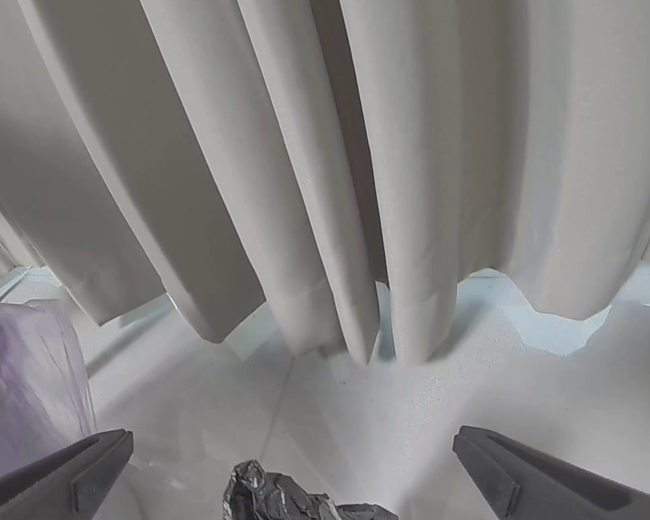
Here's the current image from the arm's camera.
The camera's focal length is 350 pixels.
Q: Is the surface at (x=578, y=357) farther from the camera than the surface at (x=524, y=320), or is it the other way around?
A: The surface at (x=524, y=320)
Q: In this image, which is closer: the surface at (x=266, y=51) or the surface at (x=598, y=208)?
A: The surface at (x=266, y=51)
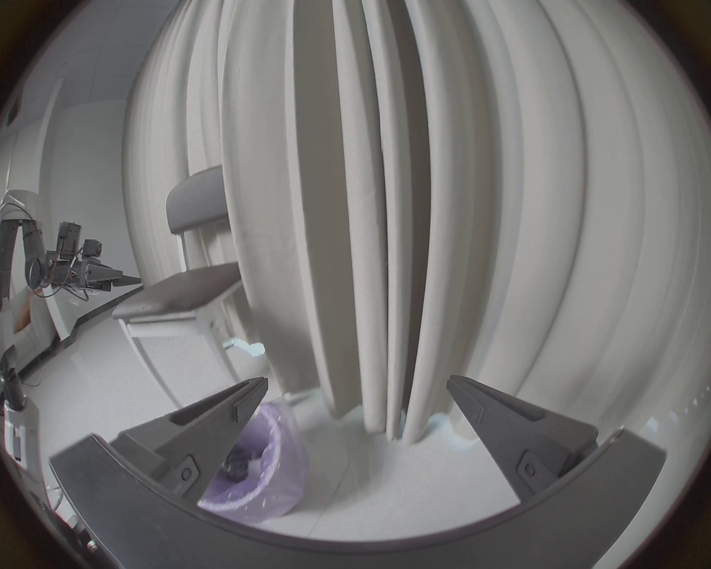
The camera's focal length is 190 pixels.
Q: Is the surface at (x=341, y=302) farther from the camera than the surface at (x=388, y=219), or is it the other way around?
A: The surface at (x=341, y=302)
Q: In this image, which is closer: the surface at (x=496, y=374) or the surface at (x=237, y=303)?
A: The surface at (x=496, y=374)
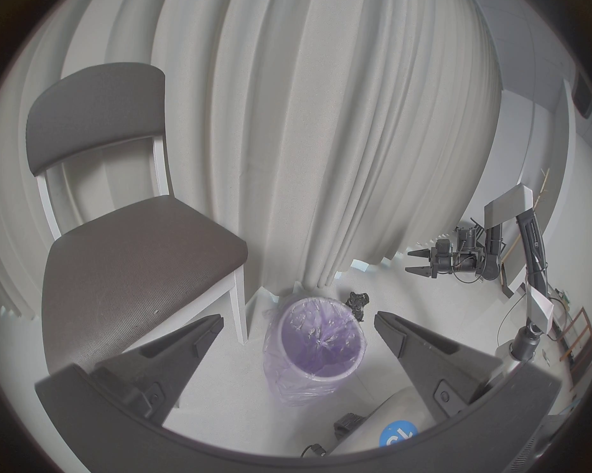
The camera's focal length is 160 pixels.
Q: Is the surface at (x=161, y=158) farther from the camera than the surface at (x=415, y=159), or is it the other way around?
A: The surface at (x=415, y=159)
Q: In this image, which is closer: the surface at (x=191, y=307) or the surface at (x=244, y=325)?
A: The surface at (x=191, y=307)
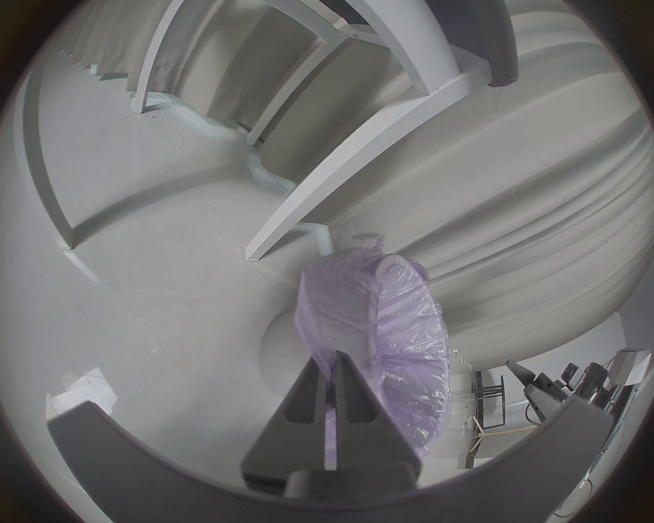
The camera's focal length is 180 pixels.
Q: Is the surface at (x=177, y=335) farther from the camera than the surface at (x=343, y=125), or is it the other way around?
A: The surface at (x=343, y=125)
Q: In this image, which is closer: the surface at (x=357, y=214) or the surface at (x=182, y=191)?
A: The surface at (x=182, y=191)
